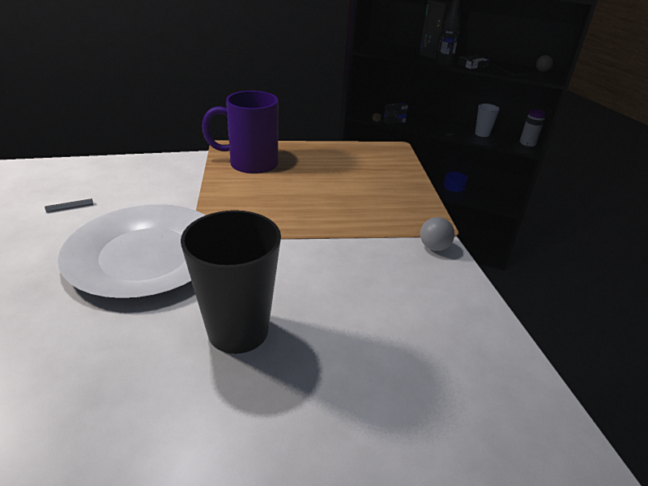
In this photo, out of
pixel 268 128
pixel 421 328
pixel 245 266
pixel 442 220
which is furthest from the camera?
pixel 268 128

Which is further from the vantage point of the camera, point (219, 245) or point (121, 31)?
point (121, 31)

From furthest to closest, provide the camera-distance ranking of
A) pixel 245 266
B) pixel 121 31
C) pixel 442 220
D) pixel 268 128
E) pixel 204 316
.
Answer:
pixel 121 31 → pixel 268 128 → pixel 442 220 → pixel 204 316 → pixel 245 266

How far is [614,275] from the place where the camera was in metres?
2.121

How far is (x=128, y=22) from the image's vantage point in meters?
0.959

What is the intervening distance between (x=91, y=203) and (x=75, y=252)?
0.118 metres

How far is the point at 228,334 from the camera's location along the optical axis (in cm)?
42.4

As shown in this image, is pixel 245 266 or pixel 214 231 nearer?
pixel 245 266

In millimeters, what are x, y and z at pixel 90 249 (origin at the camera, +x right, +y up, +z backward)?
(-256, -8, -539)

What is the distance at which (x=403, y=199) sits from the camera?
67.9cm

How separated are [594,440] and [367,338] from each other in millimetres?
201

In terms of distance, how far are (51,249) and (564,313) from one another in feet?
6.098

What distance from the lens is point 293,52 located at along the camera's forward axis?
1058mm

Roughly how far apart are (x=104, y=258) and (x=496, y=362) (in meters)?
0.416

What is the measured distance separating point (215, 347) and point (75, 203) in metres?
0.310

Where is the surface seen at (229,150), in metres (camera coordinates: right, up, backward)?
(-0.139, 0.137, -0.723)

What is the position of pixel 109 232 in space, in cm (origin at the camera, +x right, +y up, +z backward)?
(-24.7, 1.2, -56.7)

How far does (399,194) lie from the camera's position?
0.689 m

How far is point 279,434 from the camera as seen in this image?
38.1cm

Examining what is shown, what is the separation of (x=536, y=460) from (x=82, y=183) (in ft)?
2.054

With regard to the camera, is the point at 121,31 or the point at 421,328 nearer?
the point at 421,328

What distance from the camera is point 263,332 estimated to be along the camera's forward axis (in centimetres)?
44.6

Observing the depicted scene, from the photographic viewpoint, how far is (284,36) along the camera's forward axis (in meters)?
1.036
